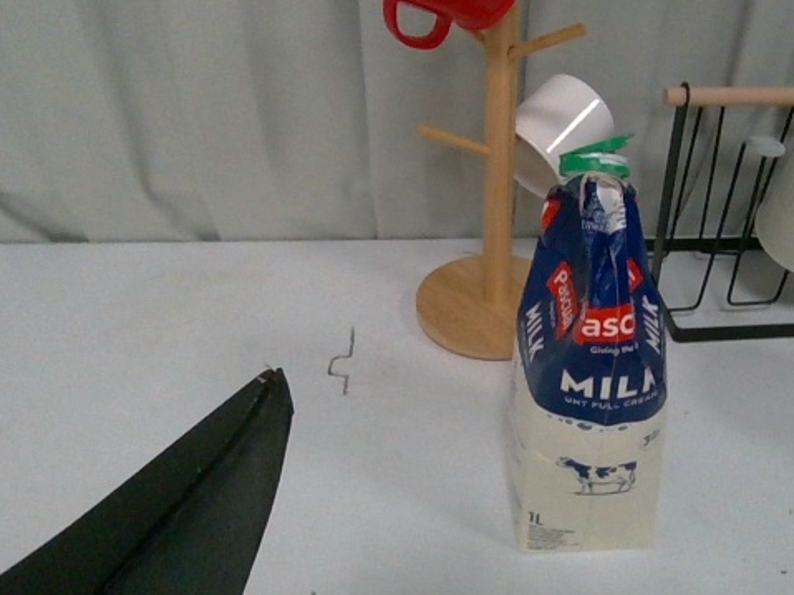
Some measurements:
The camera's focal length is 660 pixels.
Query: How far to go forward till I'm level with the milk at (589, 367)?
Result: 128 millimeters ahead.
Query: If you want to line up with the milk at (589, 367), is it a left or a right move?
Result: Confirmed: right.
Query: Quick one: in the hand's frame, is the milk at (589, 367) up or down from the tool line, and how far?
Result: Move 109 millimeters down.
